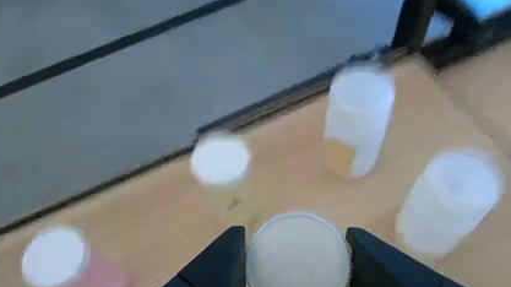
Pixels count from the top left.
If each half of the frame held a separate inventory, which half's inventory, right or left, would be missing the white cap @ [54, 263]? right
To get the bottle @ [362, 93] centred in the shot as soon as possible, should the camera turn right or left? right
Suppose the white cap @ [54, 263] stays put and the bottle @ [362, 93] gets nudged toward it. Seen from the camera, does the bottle @ [362, 93] slide left or right? left
